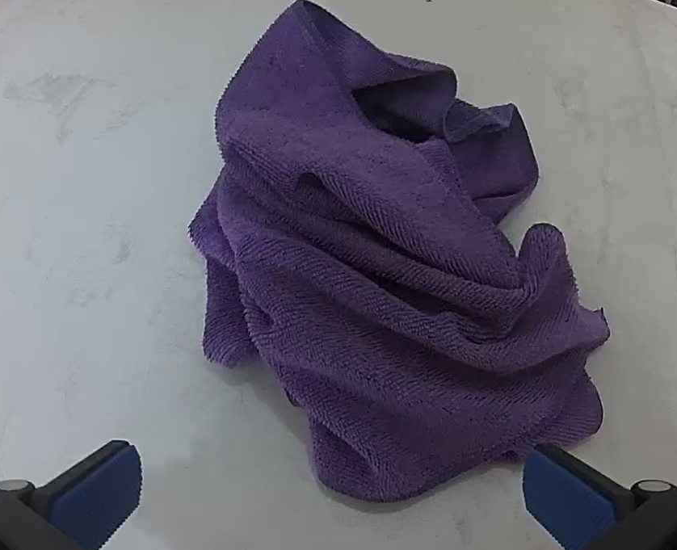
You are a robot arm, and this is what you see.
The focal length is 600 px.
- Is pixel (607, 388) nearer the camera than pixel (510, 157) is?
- yes
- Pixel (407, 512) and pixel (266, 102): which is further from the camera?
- pixel (266, 102)
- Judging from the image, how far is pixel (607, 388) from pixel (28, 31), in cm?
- about 48.3 cm
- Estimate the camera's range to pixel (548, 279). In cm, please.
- about 26.0 cm
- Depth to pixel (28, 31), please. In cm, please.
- about 41.6 cm
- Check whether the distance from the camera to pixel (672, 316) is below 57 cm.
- yes
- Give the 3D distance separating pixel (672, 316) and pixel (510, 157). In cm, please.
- about 12.9 cm
